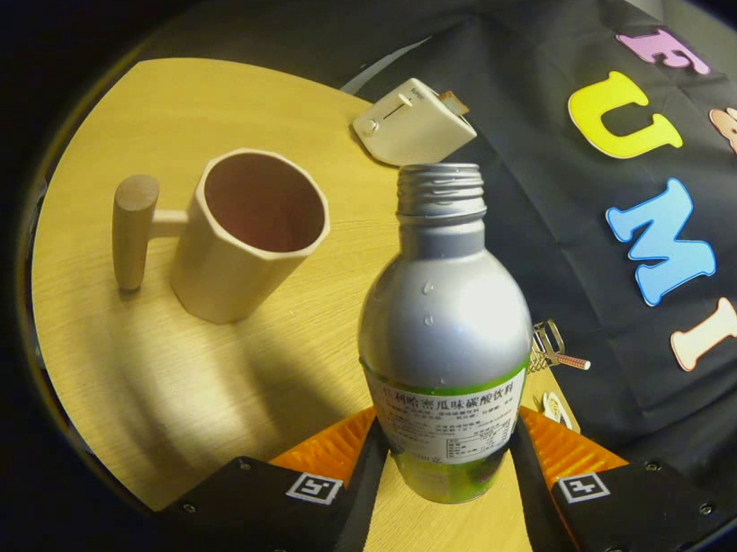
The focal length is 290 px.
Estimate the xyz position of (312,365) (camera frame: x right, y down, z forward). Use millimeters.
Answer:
(-49, 81, 228)

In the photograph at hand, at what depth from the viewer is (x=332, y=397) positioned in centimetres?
21.8

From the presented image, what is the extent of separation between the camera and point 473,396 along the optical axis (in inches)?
3.02

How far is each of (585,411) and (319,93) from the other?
1.251 meters

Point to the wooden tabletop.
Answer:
(139, 373)

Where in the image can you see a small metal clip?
(553,347)

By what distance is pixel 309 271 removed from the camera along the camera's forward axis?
0.948ft

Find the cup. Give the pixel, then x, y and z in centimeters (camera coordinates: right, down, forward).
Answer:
(253, 234), at (-9.1, -3.7, 21.6)

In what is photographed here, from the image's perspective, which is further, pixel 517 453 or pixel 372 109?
pixel 372 109

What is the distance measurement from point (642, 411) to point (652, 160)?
33.77 inches

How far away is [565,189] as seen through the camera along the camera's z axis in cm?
59.9

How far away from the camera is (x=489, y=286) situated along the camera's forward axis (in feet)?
0.259

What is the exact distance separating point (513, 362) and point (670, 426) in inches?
39.15

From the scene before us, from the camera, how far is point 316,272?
0.964ft

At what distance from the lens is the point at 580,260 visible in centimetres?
60.2

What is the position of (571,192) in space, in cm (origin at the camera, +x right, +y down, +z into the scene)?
(49.4, -25.9, 59.0)

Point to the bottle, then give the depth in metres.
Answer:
[446,335], 0.074 metres

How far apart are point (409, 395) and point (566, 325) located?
2.498 ft

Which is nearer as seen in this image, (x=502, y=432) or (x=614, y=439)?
(x=502, y=432)

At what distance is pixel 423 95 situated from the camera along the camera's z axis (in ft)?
1.333
